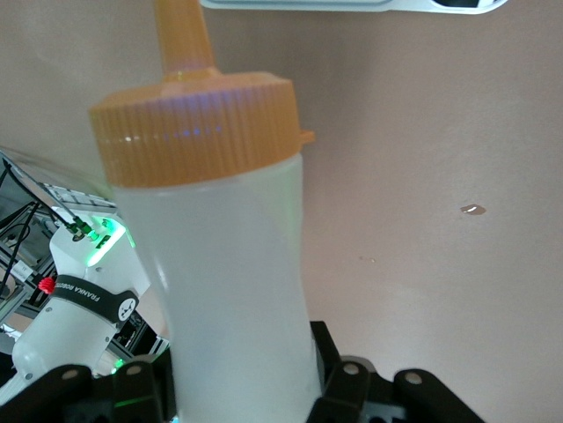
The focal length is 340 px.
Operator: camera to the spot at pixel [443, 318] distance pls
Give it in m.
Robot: 0.491 m
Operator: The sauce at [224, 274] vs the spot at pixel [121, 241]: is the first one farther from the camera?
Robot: No
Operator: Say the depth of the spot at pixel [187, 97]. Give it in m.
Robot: 0.069 m
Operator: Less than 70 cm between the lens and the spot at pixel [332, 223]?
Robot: Yes
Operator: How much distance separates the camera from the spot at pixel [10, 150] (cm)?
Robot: 53.5 cm
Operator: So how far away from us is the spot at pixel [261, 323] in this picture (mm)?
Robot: 93 mm
